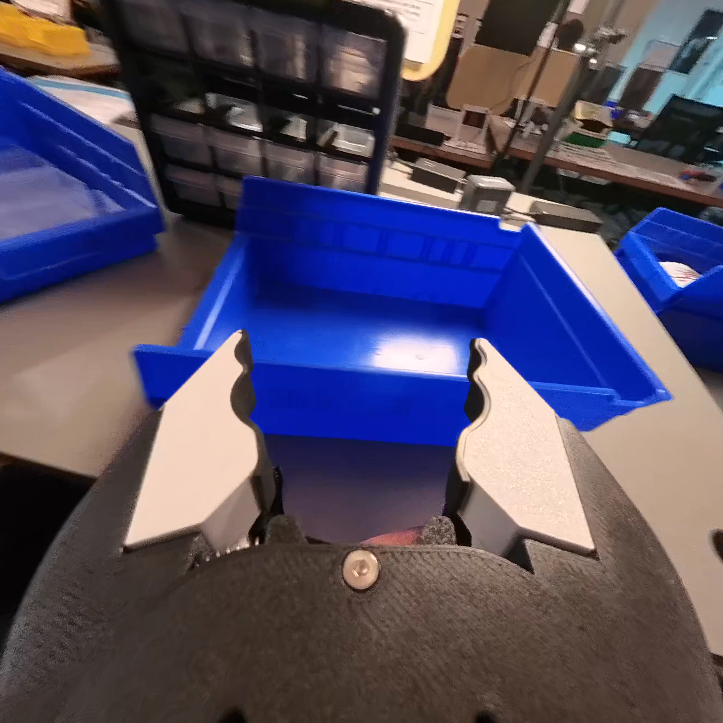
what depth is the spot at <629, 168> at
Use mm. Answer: Maybe 1576 millimeters.
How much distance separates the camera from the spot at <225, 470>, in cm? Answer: It's roughly 7.0 centimeters from the lens.
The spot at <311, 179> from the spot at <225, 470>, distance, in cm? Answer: Around 36.4 centimeters.
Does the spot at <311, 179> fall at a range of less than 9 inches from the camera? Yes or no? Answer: No
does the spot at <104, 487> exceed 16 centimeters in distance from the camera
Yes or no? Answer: No
